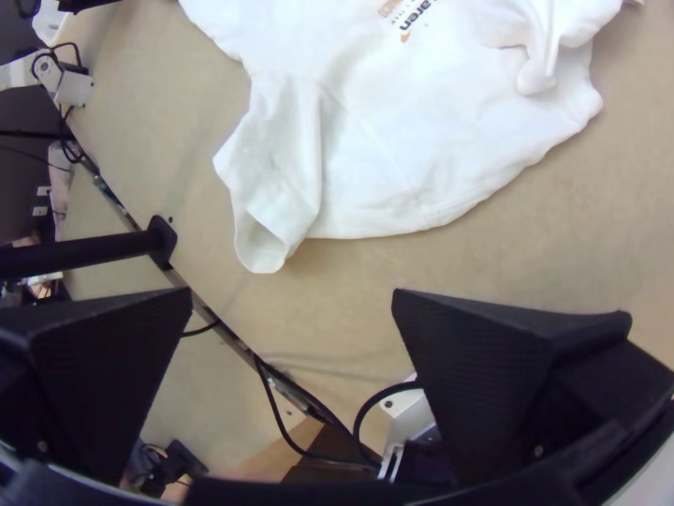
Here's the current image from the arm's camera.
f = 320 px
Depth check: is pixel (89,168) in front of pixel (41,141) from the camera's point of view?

Yes

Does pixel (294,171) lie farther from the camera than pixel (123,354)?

Yes

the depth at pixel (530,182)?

The camera is 211 millimeters from pixel (530,182).

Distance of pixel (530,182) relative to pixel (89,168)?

Roughly 547 millimeters.

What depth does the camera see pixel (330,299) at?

It's about 279 millimeters away.

